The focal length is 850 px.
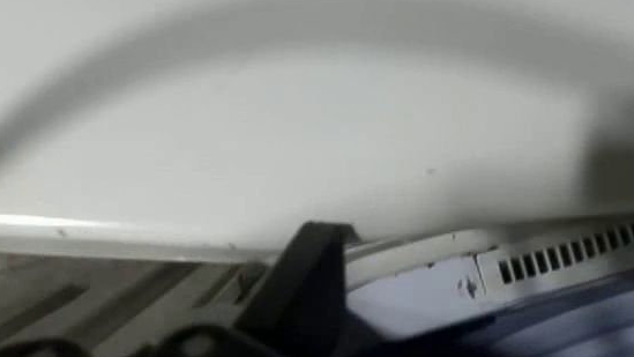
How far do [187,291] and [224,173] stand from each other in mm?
391

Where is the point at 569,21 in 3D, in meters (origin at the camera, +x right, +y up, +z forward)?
(0.050, 0.031, 0.161)

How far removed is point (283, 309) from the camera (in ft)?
0.41

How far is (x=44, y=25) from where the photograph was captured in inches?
6.86

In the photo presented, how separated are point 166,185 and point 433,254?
0.05 meters

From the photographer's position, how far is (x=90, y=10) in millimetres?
173

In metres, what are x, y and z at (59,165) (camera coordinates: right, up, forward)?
(-0.050, 0.003, 0.172)

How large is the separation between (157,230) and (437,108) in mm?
59

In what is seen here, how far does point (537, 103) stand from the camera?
160mm

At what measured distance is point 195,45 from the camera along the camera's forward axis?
17.0 centimetres

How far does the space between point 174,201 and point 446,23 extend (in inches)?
2.49

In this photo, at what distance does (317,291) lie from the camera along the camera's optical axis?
0.452ft

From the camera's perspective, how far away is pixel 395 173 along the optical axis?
0.534ft

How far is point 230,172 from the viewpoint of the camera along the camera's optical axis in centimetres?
16.7

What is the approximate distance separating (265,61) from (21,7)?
0.05 m

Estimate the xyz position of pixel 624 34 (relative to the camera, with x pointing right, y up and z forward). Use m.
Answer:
(0.060, 0.028, 0.160)

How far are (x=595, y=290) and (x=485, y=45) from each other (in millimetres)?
52

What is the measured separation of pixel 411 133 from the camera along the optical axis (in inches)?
6.42
